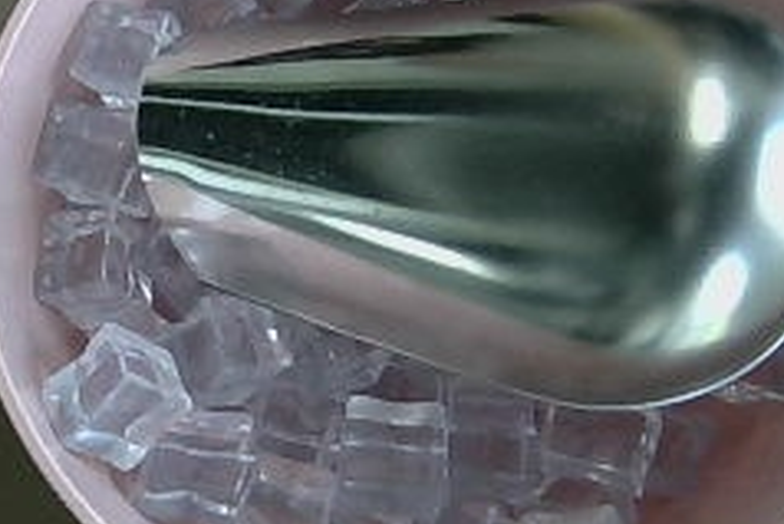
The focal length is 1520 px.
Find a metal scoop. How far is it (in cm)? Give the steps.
Position in the image: (584, 202)
Edge pixels: (681, 1), (681, 397)
Size in the image = 397 − 1 = 396 px
Real size ≈ 8.1 cm
Depth = focal length × real size ÷ size in the image = 1520 × 8.1 ÷ 396 = 31.1 cm
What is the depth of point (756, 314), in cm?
30.7
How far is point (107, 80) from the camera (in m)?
0.343
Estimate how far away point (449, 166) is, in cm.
30.9
